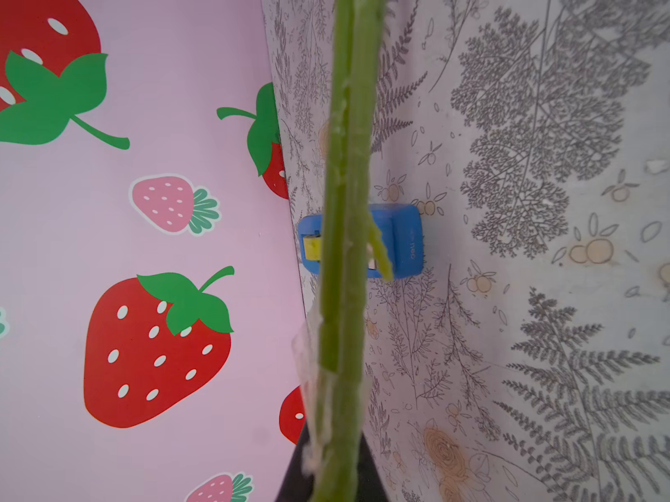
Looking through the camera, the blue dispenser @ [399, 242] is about 20.1 cm away.
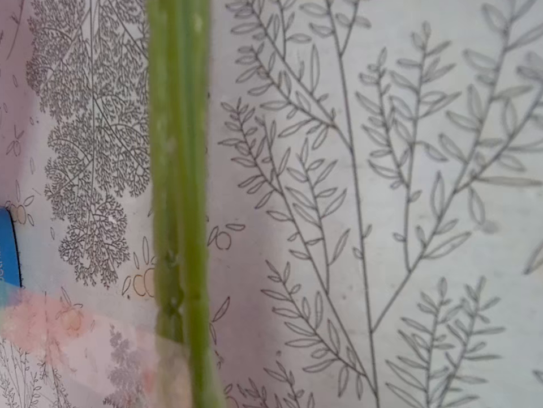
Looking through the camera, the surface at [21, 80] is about 16.8 cm away.
